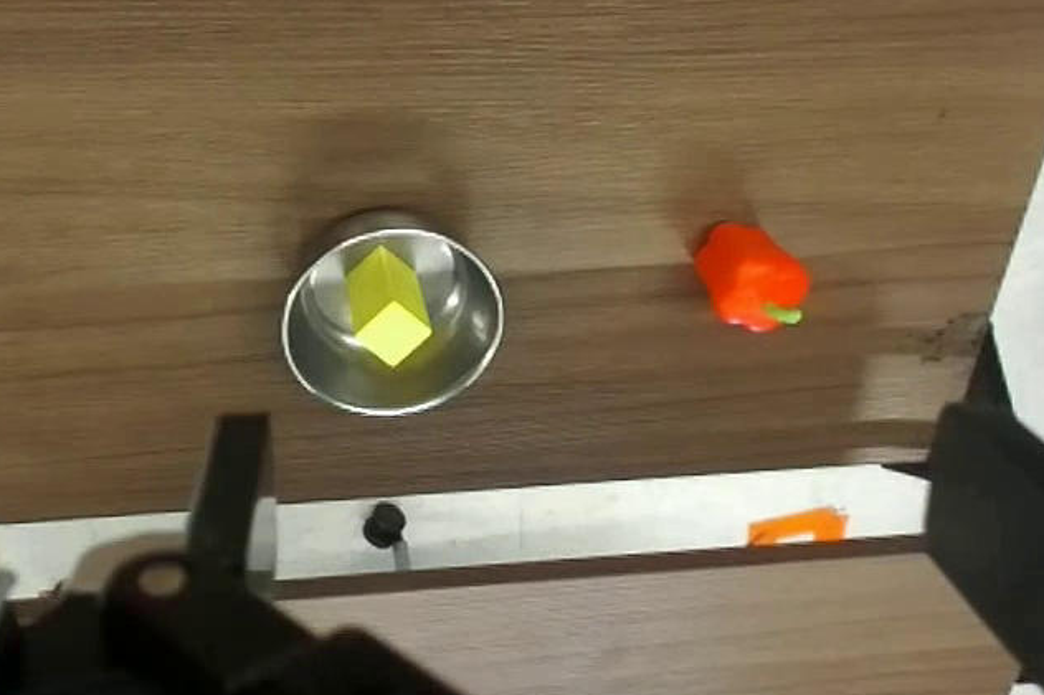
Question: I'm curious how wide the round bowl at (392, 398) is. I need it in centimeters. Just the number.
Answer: 12.7

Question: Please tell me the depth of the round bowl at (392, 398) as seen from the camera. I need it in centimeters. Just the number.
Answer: 71.0

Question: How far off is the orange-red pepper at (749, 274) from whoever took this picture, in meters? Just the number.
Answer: 0.648

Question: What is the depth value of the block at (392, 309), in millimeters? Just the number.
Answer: 649

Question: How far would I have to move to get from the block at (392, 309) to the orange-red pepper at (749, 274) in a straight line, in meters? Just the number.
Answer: 0.192

